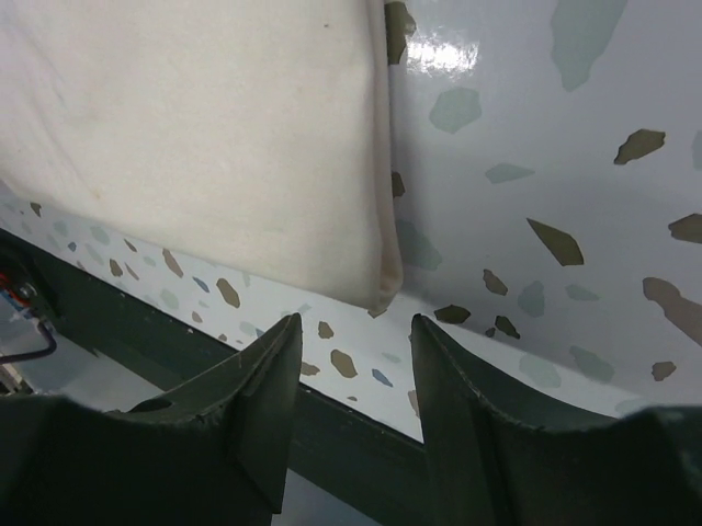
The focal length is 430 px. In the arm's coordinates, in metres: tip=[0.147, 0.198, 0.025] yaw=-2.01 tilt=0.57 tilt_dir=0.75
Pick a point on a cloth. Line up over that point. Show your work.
Cloth: pixel (213, 128)
Where the gripper would land: (361, 314)
Offset right in the picture ≈ -0.054 m
Offset up in the picture ≈ 0.058 m
Picture right, in the arm's axes = (cos(yaw), sin(yaw)) = (cos(-2.01), sin(-2.01)) = (-0.425, -0.905)
Picture up, in the arm's axes = (-sin(yaw), cos(yaw)) = (0.905, -0.425)
Move = offset right × picture right + offset up × picture up = -0.054 × (-0.425, -0.905) + 0.058 × (0.905, -0.425) = (0.075, 0.024) m
Goal = tip + move = (0.147, 0.198) + (0.075, 0.024) = (0.222, 0.222) m
Distance to move = √(0.075² + 0.024²) = 0.079 m
Lined up before the move (within 0.02 m)? 0.079 ≥ 0.02, so no
